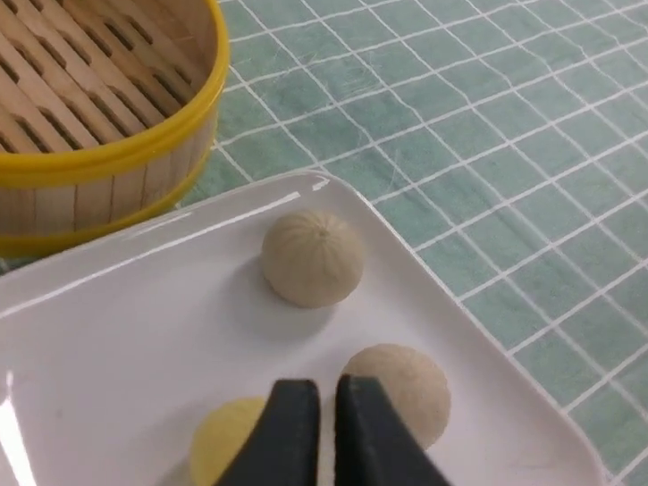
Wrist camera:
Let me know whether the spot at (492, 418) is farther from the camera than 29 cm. Yes.
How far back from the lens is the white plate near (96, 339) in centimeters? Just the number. 37.0
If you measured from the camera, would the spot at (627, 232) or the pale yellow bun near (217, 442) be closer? pale yellow bun near (217, 442)
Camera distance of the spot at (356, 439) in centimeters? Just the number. 10.0
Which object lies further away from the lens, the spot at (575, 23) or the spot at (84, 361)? spot at (575, 23)
